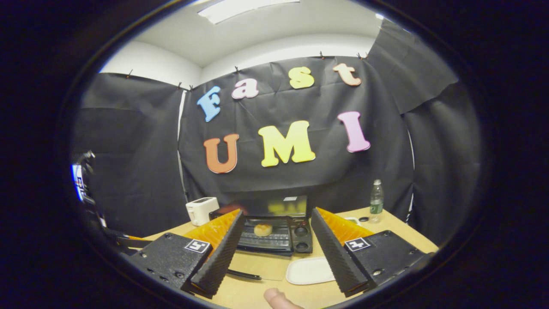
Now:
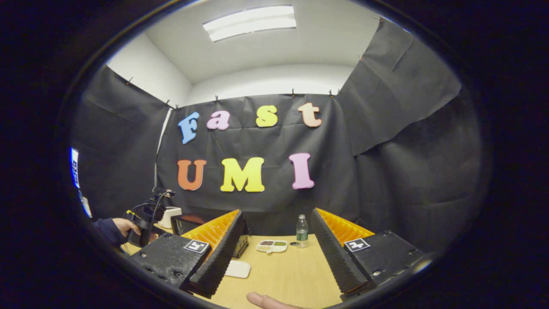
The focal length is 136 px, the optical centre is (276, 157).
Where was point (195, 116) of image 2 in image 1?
[216, 90]
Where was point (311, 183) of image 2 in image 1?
[367, 145]
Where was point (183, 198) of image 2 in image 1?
[217, 185]
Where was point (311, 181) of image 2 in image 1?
[367, 142]
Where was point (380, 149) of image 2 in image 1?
[428, 106]
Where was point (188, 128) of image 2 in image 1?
[210, 103]
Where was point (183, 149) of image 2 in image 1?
[208, 128]
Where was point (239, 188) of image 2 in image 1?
[285, 159]
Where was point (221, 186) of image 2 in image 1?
[263, 160]
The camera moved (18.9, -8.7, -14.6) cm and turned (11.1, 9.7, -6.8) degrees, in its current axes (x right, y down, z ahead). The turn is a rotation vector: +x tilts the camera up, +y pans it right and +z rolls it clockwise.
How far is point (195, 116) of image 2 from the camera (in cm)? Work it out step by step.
Match in image 1: (216, 90)
Lens distortion: too large to triangulate
Depth by eye ≈ 122.7 cm
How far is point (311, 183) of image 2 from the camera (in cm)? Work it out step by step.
Match in image 1: (367, 145)
Lens distortion: too large to triangulate
Depth by eye ≈ 94.7 cm
